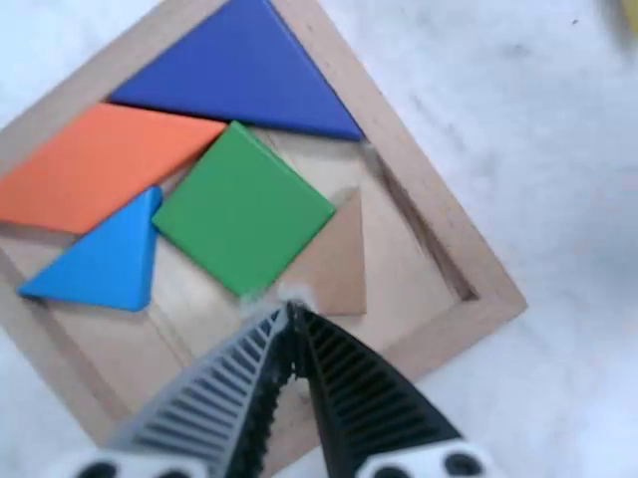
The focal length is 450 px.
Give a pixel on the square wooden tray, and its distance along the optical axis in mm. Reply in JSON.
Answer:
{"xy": [439, 234], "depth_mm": 118}

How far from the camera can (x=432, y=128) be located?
12.2cm

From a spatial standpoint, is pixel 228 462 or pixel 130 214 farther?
pixel 130 214

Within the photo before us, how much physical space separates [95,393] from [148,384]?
0.046 feet

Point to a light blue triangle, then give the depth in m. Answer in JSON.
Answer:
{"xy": [105, 263], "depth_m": 0.119}

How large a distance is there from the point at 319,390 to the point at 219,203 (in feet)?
0.173

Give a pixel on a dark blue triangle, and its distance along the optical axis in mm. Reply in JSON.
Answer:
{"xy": [244, 70], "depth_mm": 114}

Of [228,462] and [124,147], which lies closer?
[228,462]

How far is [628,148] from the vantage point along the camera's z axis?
0.399ft

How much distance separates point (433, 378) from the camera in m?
0.128

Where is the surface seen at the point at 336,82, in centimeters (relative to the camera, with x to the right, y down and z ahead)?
(0.5, -4.0, 11.5)

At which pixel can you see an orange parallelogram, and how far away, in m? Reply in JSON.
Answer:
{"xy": [95, 164], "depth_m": 0.117}

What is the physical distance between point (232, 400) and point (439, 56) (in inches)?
3.92

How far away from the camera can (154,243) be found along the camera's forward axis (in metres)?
0.123

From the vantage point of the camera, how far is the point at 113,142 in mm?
116

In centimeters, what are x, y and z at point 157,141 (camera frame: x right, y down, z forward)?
(-4.1, -2.5, 11.5)

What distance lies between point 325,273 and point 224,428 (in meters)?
0.051

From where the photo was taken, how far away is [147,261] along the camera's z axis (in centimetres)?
12.1

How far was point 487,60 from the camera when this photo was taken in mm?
120

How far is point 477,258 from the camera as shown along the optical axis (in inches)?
4.67

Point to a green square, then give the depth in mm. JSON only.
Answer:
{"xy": [240, 220], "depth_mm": 117}

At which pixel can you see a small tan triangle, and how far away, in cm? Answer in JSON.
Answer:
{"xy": [334, 263], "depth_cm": 12.3}
